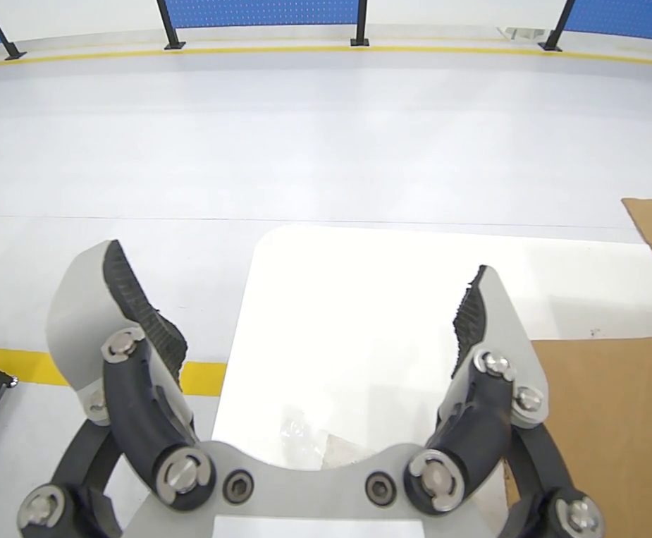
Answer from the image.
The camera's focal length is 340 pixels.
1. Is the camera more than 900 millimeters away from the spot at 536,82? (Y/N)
Y
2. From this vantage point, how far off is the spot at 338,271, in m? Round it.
0.43 meters
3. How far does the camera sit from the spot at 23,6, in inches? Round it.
83 inches
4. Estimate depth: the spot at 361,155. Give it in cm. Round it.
163 centimeters
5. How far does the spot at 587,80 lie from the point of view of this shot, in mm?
2216 millimeters
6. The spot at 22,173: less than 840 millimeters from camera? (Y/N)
N
